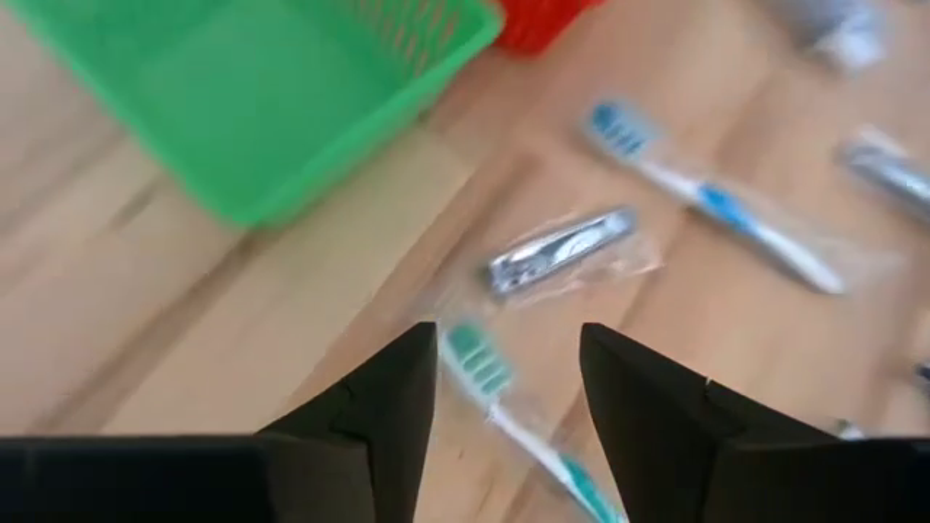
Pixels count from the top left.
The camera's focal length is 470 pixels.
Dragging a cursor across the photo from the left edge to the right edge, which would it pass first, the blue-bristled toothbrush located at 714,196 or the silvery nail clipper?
the silvery nail clipper
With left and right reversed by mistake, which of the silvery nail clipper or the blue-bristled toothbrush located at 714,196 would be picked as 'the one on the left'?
the blue-bristled toothbrush
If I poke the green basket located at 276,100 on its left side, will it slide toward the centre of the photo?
yes
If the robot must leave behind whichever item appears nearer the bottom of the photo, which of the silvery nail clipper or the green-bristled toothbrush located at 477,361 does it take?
the silvery nail clipper
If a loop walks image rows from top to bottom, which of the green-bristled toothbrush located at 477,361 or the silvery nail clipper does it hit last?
the green-bristled toothbrush
